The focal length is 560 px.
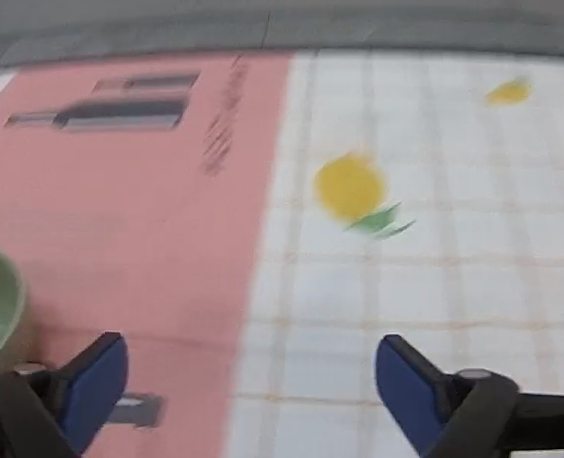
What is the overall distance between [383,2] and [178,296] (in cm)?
128.2

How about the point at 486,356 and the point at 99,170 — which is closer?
the point at 486,356

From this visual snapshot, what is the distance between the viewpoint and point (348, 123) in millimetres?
436

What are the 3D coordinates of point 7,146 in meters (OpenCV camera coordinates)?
(-0.242, -0.073, 0.457)

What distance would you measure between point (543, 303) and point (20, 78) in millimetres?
526

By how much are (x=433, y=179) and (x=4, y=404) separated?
1.147 ft

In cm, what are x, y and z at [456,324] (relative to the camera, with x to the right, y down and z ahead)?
(9.8, 5.4, 30.7)

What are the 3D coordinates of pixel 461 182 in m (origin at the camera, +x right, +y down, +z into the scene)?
(0.126, -0.032, 0.384)

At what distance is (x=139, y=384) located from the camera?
0.295m

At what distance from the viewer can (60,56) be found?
141.9 cm

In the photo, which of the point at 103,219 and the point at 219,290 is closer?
the point at 219,290

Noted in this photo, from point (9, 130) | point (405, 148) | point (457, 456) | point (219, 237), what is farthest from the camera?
point (9, 130)

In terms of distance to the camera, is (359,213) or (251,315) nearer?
(251,315)

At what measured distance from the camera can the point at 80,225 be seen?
382 mm

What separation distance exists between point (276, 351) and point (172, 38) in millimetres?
1278

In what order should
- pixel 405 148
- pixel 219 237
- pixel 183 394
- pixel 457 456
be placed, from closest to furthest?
pixel 457 456 → pixel 183 394 → pixel 219 237 → pixel 405 148

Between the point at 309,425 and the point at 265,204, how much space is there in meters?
0.162

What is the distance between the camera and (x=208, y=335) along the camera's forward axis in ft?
1.030

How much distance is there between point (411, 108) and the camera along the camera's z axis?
1.467 feet

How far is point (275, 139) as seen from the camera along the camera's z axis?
42.9 cm

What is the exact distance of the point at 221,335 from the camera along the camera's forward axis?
0.313 metres

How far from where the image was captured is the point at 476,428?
7.6 centimetres

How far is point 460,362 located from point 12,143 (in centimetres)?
40.0
